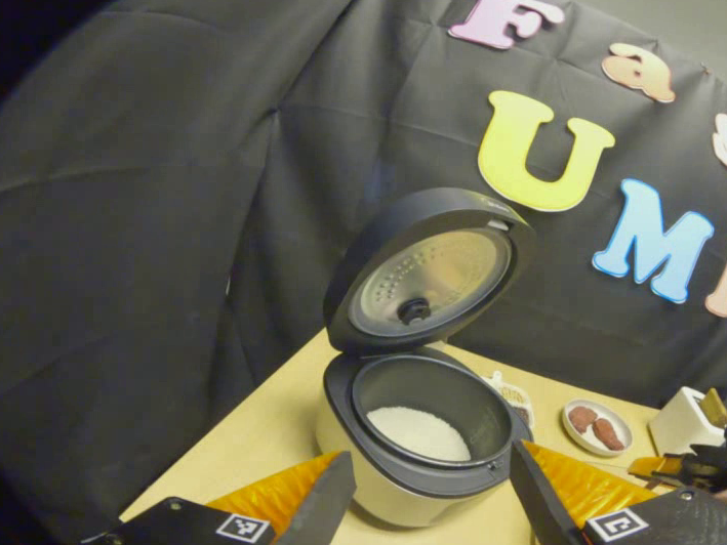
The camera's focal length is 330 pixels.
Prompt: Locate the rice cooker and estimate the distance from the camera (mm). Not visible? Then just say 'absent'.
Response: column 417, row 481, 253mm

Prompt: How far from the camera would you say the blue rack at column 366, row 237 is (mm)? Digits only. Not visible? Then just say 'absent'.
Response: absent

